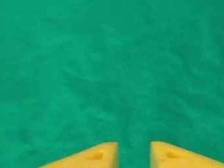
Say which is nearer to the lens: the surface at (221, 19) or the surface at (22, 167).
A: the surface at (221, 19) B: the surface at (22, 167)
A
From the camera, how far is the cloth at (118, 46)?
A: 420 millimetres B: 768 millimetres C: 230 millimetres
C
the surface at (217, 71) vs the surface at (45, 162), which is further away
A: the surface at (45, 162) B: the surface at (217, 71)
A
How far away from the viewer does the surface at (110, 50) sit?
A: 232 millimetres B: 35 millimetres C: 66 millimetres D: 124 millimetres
A
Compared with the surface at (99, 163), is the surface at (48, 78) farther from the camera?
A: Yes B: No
A
